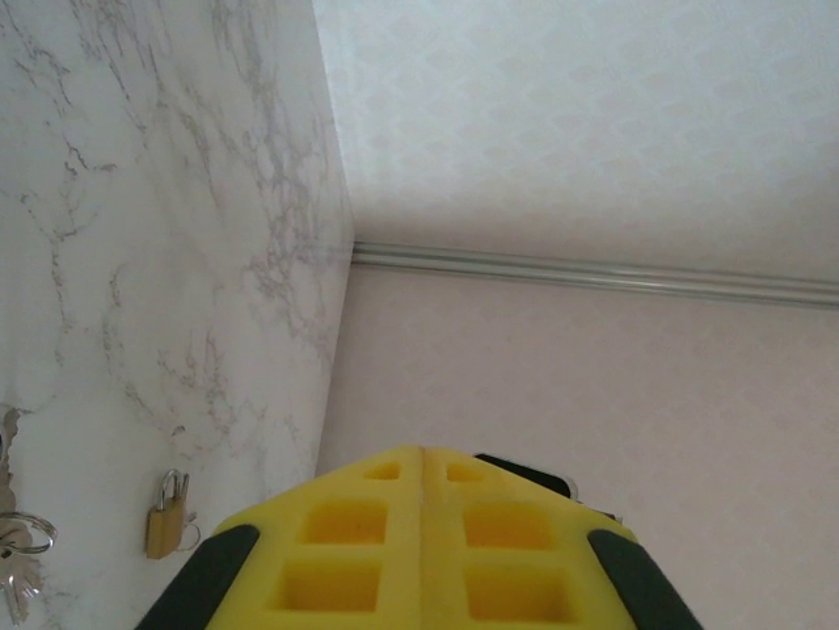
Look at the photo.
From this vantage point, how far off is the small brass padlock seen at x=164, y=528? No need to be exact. The small brass padlock seen at x=164, y=528 sits about 10 inches away.
